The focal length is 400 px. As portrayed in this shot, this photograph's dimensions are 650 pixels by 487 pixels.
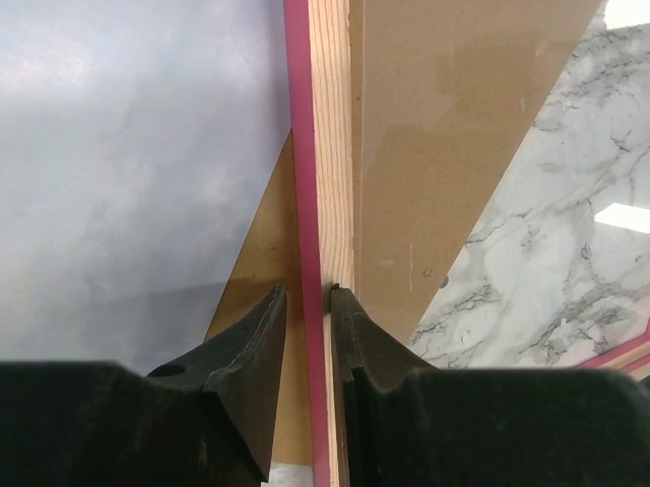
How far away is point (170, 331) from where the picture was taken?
0.151 meters

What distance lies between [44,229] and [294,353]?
10.6 centimetres

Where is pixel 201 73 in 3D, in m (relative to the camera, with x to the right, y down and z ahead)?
(-0.042, -0.058, 0.131)

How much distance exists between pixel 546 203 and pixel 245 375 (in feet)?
0.719

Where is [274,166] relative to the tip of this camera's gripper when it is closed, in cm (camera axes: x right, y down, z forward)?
(-1.4, -4.9, 0.0)

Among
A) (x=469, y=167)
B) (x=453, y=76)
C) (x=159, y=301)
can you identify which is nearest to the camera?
(x=159, y=301)

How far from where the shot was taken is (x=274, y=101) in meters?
0.143

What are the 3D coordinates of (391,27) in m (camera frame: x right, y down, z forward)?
(0.024, -0.084, 0.151)

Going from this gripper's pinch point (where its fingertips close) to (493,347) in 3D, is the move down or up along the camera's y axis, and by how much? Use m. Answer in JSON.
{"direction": "down", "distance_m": 0.043}

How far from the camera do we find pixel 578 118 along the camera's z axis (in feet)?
0.723

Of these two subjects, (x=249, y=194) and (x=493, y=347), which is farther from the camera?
(x=493, y=347)

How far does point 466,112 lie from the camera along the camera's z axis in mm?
180

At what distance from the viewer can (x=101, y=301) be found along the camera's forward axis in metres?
0.138

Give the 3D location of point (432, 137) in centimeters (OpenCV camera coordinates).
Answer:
(4.6, -4.9, 17.5)

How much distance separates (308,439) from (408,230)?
0.115m

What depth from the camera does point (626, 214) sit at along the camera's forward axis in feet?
0.888

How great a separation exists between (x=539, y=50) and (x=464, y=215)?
8.6cm

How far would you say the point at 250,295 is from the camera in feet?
0.526

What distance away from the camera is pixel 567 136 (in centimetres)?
22.1

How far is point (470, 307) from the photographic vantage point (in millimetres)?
227

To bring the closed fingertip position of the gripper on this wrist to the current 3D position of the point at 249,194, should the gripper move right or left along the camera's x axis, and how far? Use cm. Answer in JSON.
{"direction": "left", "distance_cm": 2.3}

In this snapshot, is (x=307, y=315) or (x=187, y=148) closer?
(x=187, y=148)

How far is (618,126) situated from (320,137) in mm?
204

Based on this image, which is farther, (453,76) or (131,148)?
(453,76)

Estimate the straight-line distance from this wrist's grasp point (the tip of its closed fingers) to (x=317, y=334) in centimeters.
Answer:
3.0

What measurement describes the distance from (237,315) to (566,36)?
206mm

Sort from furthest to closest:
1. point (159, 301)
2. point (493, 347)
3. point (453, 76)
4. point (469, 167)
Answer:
point (493, 347)
point (469, 167)
point (453, 76)
point (159, 301)
